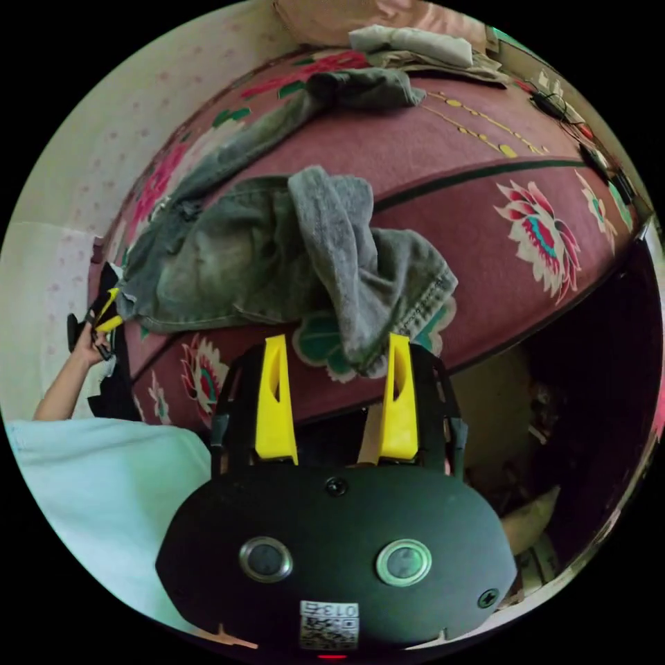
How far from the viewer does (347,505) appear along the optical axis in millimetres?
40

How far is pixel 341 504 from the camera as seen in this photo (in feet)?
0.133

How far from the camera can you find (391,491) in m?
0.043

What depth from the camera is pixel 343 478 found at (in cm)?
4.7

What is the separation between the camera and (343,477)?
0.047 meters

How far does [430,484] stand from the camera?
43 mm

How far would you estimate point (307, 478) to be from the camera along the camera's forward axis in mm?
47
